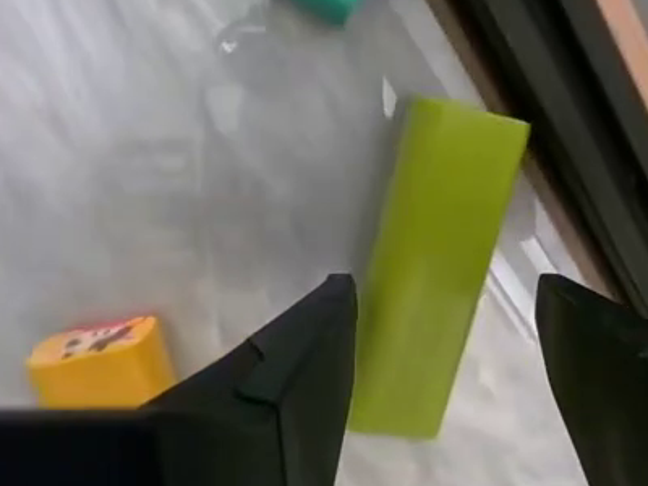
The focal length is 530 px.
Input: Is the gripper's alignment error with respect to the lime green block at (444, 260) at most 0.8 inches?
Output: yep
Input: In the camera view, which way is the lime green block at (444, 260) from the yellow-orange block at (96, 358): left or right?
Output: right
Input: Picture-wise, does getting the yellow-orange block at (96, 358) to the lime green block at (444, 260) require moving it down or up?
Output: up
